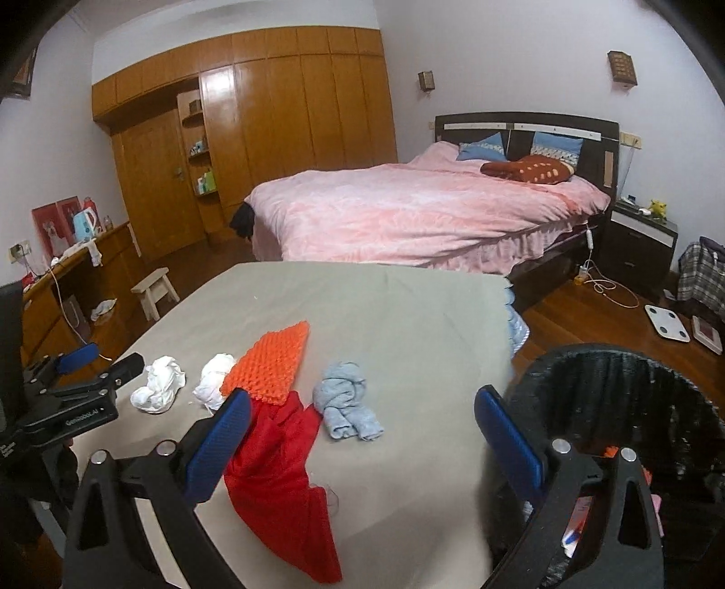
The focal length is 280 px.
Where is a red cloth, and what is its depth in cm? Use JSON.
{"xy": [281, 475], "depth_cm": 18.0}
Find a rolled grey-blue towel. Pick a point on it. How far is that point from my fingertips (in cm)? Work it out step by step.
Where the fingertips would meet: at (364, 386), depth: about 12.9 cm
Rolled grey-blue towel: at (347, 403), depth: about 22.2 cm
Forward = object depth - fingertip depth = 22.2 - 12.9 = 9.3 cm
Right of the fingertips: about -1.4 cm
Down from the fingertips: about 4.2 cm
Straight-line distance = sqrt(forward^2 + right^2 + down^2) = sqrt(9.3^2 + (-1.4)^2 + 4.2^2) = 10.3 cm
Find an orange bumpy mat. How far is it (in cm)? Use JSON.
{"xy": [272, 358], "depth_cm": 27.6}
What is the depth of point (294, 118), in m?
2.582
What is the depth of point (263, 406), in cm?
21.7
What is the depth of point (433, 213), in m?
0.768
